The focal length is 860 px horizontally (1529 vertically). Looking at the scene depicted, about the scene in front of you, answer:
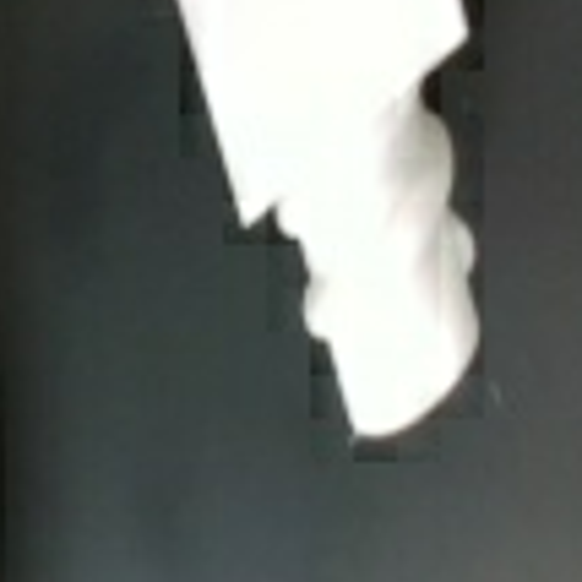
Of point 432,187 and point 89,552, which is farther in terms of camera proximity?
point 89,552

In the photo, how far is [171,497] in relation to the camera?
0.480 feet

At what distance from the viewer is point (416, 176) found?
4.56 inches

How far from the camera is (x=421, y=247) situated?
0.386 feet

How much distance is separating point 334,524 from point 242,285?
2.9 centimetres

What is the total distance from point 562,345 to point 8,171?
9.2cm

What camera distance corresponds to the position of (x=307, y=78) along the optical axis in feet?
0.35

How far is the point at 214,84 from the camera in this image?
10.8 centimetres

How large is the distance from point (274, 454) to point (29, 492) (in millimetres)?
42

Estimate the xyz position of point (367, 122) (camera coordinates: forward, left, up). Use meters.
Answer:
(0.109, -0.010, 0.012)

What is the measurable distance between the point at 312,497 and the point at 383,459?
0.01 meters

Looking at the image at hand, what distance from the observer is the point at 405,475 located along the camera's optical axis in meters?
0.15

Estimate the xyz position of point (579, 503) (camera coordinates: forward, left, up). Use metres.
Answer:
(0.149, -0.049, -0.020)

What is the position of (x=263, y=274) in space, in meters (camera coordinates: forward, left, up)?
(0.141, 0.004, 0.002)

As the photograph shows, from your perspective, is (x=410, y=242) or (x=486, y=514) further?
(x=486, y=514)

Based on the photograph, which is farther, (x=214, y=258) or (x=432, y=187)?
(x=214, y=258)

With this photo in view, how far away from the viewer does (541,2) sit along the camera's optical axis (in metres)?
0.14

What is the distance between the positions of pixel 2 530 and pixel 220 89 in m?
0.07

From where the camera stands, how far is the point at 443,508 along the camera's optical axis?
14.8 cm

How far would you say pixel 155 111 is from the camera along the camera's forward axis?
0.14 m
